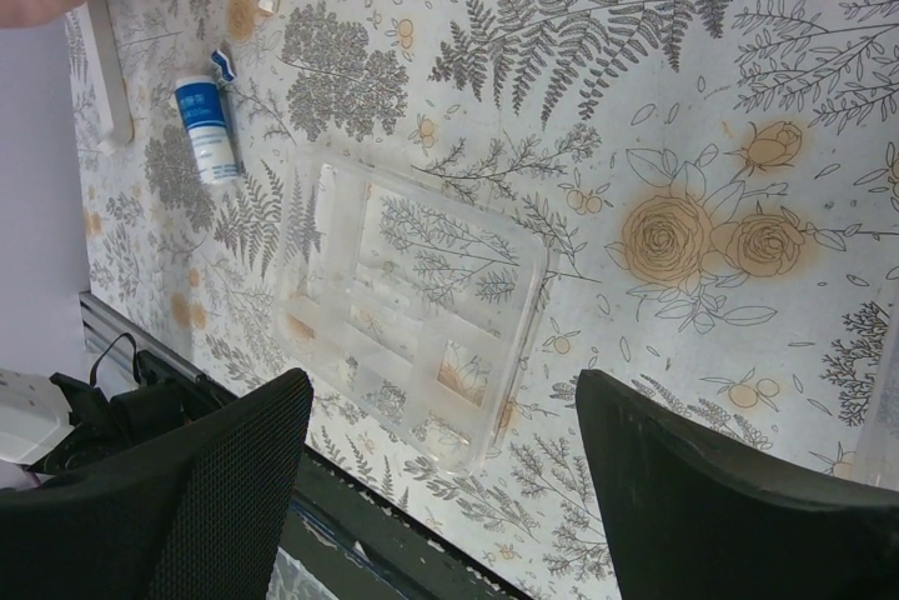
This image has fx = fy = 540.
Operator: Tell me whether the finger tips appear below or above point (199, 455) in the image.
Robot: In the image, the finger tips are above point (199, 455).
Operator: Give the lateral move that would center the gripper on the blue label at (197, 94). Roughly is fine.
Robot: Estimate: 20 centimetres left.
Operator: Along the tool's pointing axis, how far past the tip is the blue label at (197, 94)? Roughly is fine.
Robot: It's 32 centimetres.
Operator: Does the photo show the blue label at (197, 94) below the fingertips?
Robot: No.
